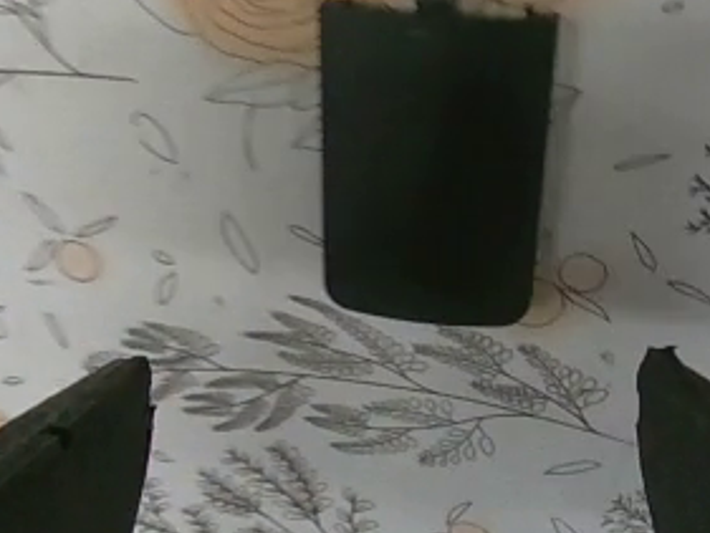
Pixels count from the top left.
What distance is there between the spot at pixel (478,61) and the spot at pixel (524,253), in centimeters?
Straight line: 3 cm.
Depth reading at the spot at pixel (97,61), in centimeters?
Looks like 18 cm.
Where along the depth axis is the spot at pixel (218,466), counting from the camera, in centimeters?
About 22 cm from the camera.
